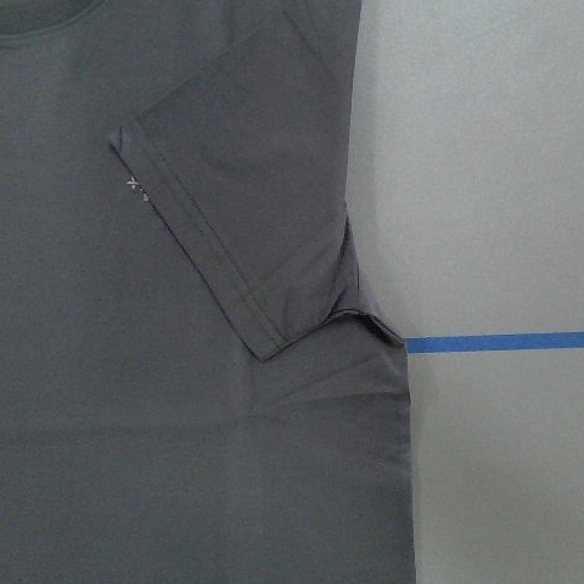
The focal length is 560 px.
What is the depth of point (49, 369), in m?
0.37
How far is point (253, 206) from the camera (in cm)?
35.5
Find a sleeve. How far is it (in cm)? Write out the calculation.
Position in the image: (239, 155)
Opposite edges: (230, 45), (270, 356)
Size in the image = √((270 - 230)² + (356 - 45)²) = 314 px
Real size ≈ 19.8 cm
Depth = focal length × real size / size in the image = 560 × 19.8 / 314 = 35.3 cm
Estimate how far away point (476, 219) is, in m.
0.35
